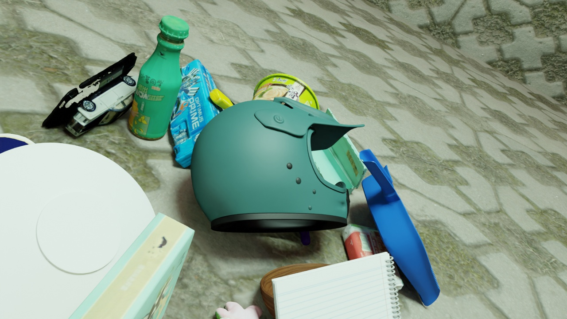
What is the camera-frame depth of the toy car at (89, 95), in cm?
69.1
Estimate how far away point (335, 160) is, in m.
0.807
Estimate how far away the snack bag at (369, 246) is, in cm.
68.9
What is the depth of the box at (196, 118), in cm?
78.5
